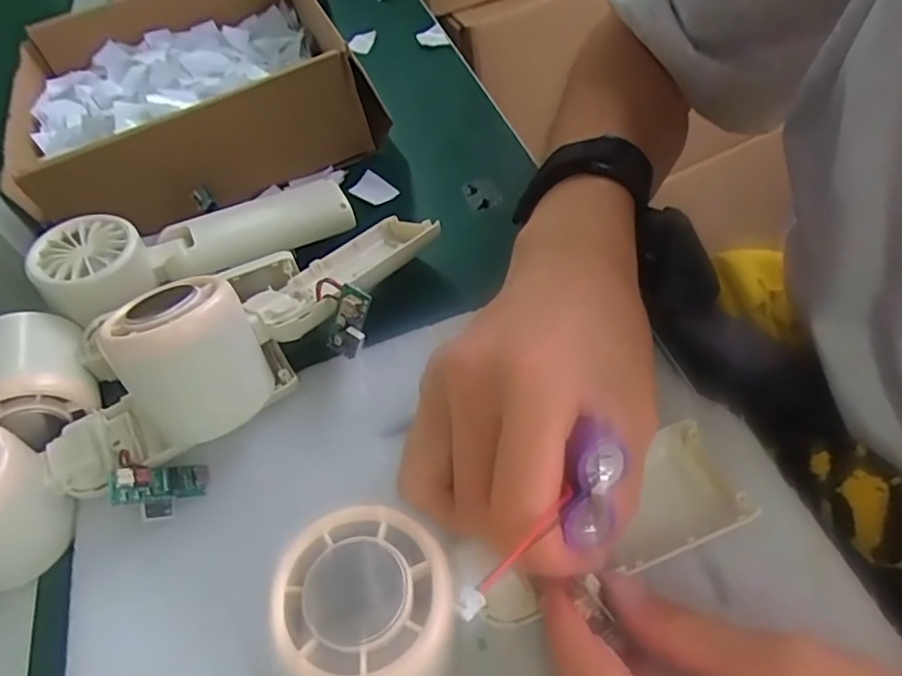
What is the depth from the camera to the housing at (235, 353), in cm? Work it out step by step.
Edge pixels: (106, 373), (439, 223)
True size across the line of sight ≈ 16.9 cm
Size in pixels = sqrt((439 - 106)^2 + (373 - 223)^2) = 365 px
Focal length ≈ 620 px
Depth = focal length * true size / size in pixels = 620 * 16.9 / 365 = 28.7 cm
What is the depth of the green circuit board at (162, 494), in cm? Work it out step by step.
Edge pixels: (110, 491), (206, 490)
True size across the line of sight ≈ 4.0 cm
Size in pixels = sqrt((206 - 110)^2 + (491 - 490)^2) = 96 px
Depth = focal length * true size / size in pixels = 620 * 4.0 / 96 = 25.8 cm
